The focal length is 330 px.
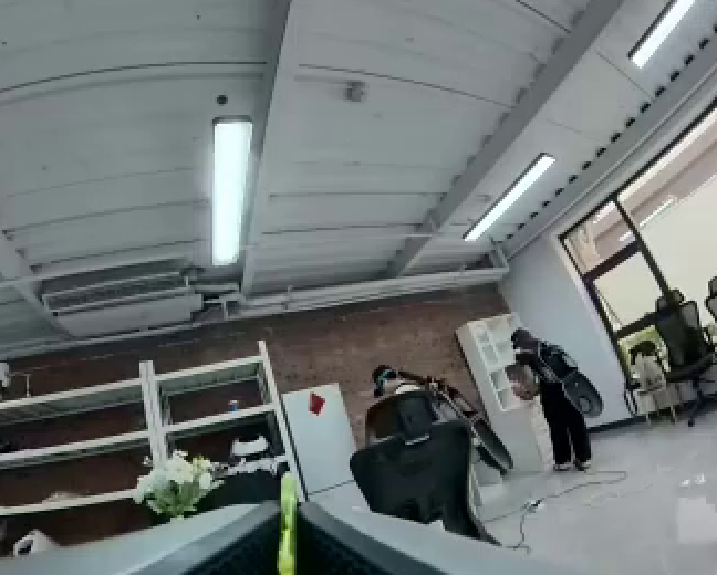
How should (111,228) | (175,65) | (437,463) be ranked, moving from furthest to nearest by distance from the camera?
(111,228) → (175,65) → (437,463)

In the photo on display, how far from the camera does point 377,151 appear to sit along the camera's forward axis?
250.0 cm

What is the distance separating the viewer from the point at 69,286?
6.918 ft

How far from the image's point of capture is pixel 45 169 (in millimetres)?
1422

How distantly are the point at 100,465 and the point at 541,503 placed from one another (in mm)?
3775

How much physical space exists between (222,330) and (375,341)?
5.585 ft

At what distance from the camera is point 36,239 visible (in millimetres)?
1762

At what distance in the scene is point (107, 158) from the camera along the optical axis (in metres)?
1.605

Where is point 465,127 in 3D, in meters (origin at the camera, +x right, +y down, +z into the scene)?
(0.856, -1.257, 2.566)

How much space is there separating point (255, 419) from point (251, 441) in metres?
0.292

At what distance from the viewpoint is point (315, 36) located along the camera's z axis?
157.2cm

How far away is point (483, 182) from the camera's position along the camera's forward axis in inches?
117.21

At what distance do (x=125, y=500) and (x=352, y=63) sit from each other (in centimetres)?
363.4

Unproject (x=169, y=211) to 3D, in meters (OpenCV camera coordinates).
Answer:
(-1.344, -0.597, 2.183)

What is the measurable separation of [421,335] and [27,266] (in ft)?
13.418

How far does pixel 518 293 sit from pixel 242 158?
14.413ft

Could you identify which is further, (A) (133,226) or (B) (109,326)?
(B) (109,326)

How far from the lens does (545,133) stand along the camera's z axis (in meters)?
2.919

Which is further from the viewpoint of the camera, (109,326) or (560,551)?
(109,326)

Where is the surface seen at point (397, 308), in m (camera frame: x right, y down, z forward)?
(0.480, 0.253, 4.158)

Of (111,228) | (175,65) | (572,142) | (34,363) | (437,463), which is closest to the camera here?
(437,463)

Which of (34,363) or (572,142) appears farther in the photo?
(572,142)

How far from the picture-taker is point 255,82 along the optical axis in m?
1.669
